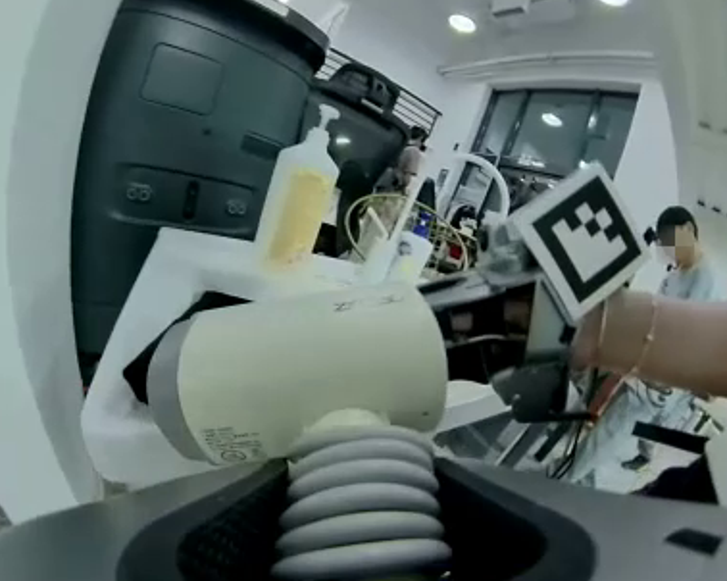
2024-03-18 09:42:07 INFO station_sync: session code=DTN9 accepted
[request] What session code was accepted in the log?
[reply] DTN9
[request] How far does the camera sit from the cream hair dryer at (x=302, y=376)?
[reply] 9.4 cm
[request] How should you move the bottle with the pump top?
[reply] I should grip it around its body and keep it upright, without pressing the pump.
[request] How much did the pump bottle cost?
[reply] I can't tell its price.
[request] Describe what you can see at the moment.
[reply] A cream cylindrical object like a hair dryer is right in front of me, with a pump bottle on a white surface, a black-and-white square marker, a large dark cabinet-like unit and people in a bright room behind it.
[request] In three-dimensional space, how far apart are the spot at pixel (x=374, y=141) and the spot at pixel (x=399, y=558)?
[reply] 134.4 cm
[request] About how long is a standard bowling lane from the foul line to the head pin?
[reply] It is 60 feet long, or about 18.3 metres.
[request] Measure how far the cream hair dryer at (x=302, y=376) and the spot at pixel (x=452, y=199) are from each other.
[reply] 744.0 cm
